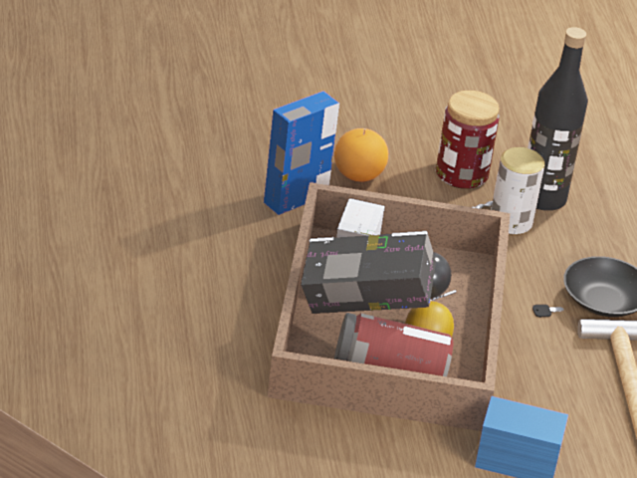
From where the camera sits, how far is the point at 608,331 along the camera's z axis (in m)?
3.08

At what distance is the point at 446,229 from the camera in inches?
126.30

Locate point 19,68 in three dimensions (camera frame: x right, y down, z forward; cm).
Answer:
(-48.5, -27.7, 349.7)

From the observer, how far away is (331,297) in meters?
2.98

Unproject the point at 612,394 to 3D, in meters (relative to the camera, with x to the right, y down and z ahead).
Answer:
(0.410, 0.217, 3.007)

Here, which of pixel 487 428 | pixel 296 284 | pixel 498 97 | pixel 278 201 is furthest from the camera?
pixel 498 97

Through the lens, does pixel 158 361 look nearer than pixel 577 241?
Yes

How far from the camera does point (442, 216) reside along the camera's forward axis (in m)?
3.19

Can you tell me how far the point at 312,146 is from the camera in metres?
3.22

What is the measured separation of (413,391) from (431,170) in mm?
584

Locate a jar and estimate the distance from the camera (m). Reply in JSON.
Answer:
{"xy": [468, 139], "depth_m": 3.292}

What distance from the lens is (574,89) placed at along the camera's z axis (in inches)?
126.46

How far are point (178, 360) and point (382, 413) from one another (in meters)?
0.29

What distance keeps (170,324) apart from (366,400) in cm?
31.4

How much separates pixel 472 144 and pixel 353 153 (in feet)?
0.60

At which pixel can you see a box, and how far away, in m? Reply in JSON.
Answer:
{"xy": [368, 273], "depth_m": 2.955}

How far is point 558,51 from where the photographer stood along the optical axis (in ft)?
12.13

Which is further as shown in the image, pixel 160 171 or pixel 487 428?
pixel 160 171

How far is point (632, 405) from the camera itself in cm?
296.2
